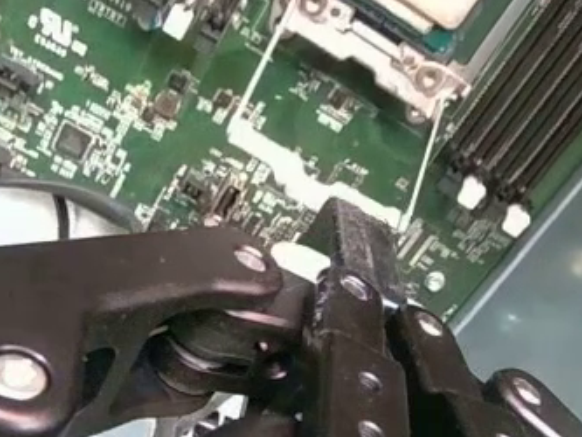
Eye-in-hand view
* **lens-to-point (469, 81) distance:** 246 millimetres
* **Euclidean point (4, 39)–point (287, 142):** 104 millimetres
* **point (297, 67) depth estimate:** 247 millimetres
* **point (236, 224) z-depth:** 271 millimetres
* **Euclidean distance point (469, 81) to point (422, 380):** 162 millimetres
* **point (145, 266) to point (236, 224) dist:** 173 millimetres
